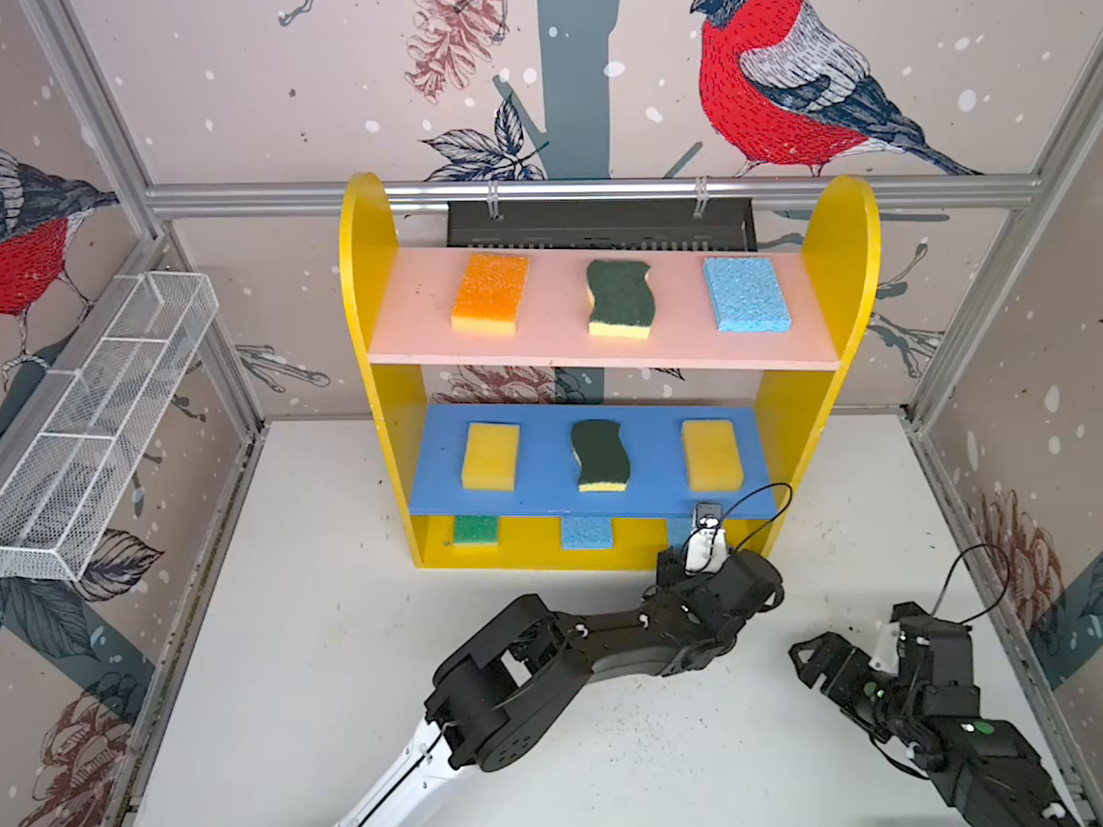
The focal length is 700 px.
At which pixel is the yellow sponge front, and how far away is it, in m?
(715, 464), 0.943 m
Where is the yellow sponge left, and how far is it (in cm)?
(489, 465), 94.5 cm
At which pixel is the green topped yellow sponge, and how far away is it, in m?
(471, 530), 1.051 m
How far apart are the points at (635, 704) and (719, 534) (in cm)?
24.7
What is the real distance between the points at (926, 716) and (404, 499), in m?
0.629
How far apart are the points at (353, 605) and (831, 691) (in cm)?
63.2
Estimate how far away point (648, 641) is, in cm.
67.9
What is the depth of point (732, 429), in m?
0.986
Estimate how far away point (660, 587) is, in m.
0.924
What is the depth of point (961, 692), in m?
0.653
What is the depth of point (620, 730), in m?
0.882
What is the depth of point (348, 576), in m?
1.029
